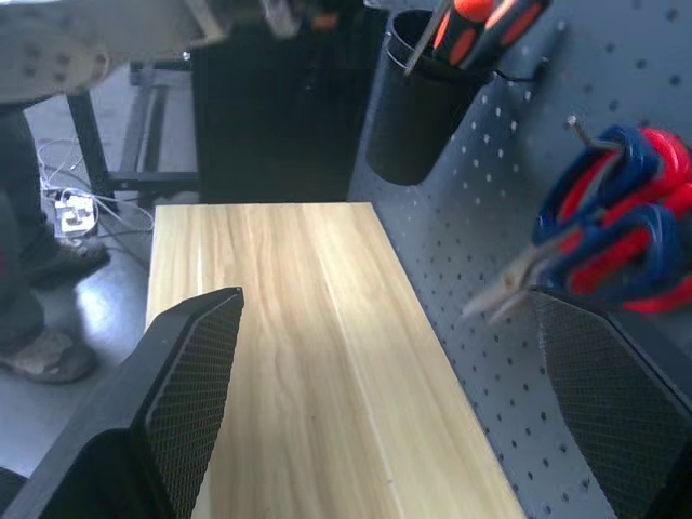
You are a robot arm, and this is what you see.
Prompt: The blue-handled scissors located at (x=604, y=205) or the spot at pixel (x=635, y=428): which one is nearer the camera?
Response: spot at pixel (x=635, y=428)

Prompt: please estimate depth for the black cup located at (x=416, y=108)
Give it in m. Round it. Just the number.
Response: 0.31

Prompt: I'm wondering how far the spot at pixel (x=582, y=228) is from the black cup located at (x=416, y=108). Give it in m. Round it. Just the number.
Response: 0.15

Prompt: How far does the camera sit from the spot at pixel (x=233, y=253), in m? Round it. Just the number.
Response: 0.50

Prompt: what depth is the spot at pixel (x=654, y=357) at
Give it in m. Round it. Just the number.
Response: 0.07

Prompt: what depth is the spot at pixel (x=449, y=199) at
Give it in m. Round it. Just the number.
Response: 0.43

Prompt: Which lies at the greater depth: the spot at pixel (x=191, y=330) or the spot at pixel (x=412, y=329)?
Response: spot at pixel (x=412, y=329)

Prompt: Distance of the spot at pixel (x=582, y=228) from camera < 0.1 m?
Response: no

